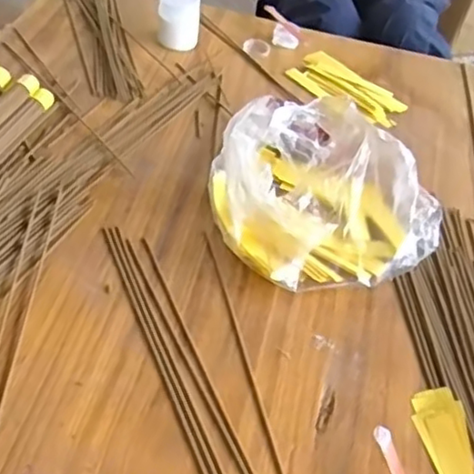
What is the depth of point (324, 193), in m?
0.60
